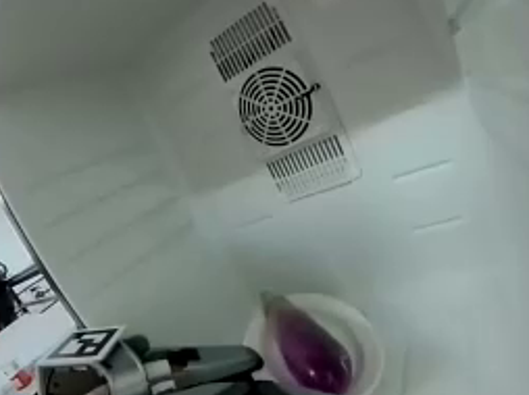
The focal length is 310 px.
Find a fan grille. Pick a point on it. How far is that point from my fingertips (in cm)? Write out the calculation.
Where the fingertips would meet: at (238, 386), depth: about 10.7 cm
Fan grille: at (278, 102), depth: about 30.7 cm
Forward = object depth - fingertip depth = 30.7 - 10.7 = 20.0 cm
Right of the fingertips: about 2.8 cm
Down from the fingertips: about -19.2 cm
Distance = sqrt(forward^2 + right^2 + down^2) = sqrt(20.0^2 + 2.8^2 + (-19.2)^2) = 27.9 cm
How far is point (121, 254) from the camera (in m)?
0.34
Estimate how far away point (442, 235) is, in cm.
29.5
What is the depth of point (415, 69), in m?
0.24
